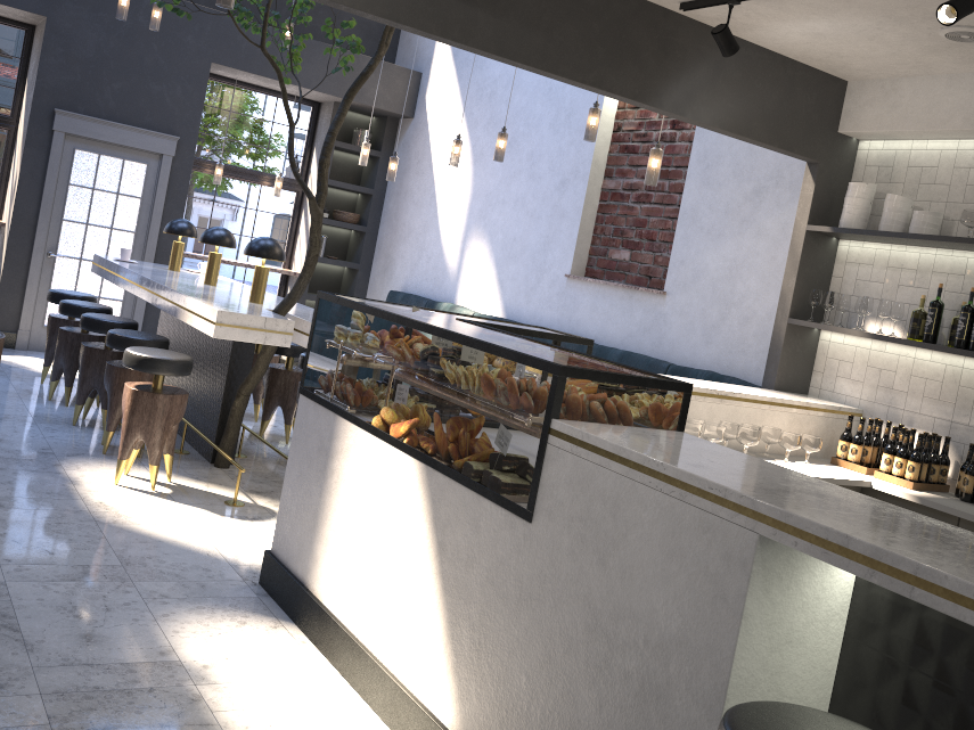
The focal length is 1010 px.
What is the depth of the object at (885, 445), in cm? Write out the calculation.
Edge pixels: (891, 423), (879, 468)
Physical size ≈ 25.0 cm
Size in pixels = sqrt((891 - 879)^2 + (468 - 423)^2) = 47 px
Depth = focal length * physical size / size in pixels = 1010 * 25.0 / 47 = 537.2 cm
